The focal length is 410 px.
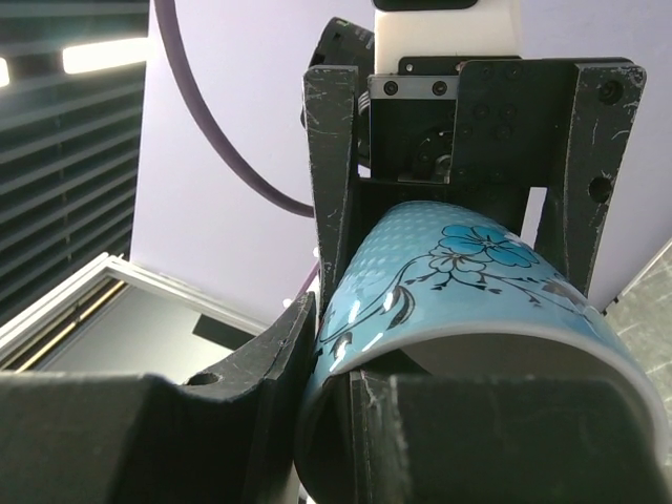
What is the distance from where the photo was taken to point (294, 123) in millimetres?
663

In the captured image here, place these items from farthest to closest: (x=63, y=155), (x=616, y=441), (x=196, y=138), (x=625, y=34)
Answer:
(x=63, y=155) > (x=196, y=138) > (x=625, y=34) > (x=616, y=441)

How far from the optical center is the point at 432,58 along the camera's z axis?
0.545ft

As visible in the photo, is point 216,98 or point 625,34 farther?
point 216,98

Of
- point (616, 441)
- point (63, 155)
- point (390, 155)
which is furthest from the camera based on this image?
point (63, 155)

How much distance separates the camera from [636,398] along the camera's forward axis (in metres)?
0.084

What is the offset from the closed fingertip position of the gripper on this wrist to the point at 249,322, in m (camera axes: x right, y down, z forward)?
(-0.195, 0.136, 0.727)

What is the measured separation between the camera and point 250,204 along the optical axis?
0.756 meters

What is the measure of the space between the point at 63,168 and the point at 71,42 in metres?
0.786

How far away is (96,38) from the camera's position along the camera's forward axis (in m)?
2.259

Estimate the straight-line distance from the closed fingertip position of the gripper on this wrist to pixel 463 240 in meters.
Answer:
0.055

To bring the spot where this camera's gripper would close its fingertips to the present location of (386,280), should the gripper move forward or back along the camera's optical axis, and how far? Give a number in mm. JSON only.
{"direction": "back", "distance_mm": 47}

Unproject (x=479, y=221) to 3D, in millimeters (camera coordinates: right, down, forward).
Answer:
(45, -10, 137)

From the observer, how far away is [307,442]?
90 millimetres

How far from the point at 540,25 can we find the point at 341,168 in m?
0.520

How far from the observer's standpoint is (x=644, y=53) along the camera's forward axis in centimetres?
52.1

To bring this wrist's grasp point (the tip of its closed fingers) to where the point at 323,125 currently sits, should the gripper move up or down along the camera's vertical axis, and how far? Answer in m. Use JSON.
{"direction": "up", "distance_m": 0.067}

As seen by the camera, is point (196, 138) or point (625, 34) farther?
point (196, 138)

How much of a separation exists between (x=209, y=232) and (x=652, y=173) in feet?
2.454

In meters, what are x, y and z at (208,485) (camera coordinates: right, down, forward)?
(-0.016, 0.027, 0.048)

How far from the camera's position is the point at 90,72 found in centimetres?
239.2

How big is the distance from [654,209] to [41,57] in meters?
2.614

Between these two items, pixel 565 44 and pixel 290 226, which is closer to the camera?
pixel 565 44

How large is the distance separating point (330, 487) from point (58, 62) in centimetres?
273.9

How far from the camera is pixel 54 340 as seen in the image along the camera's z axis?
2.793 meters

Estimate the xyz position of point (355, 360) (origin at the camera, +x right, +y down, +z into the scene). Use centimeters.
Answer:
(0.2, 2.2, 8.4)

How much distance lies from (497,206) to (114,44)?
271.0cm
